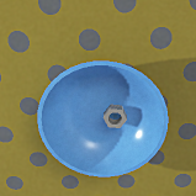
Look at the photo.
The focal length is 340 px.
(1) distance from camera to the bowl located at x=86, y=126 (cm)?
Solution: 27.3 cm.
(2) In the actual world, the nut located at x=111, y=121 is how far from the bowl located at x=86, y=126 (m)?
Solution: approx 0.022 m
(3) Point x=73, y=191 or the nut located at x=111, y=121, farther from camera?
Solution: That's point x=73, y=191.
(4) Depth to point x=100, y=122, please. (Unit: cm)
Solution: Looks like 27.1 cm.
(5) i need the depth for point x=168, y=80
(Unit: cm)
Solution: Maybe 25.8 cm.
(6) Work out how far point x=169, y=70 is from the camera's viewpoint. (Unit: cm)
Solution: Somewhere near 25.5 cm.
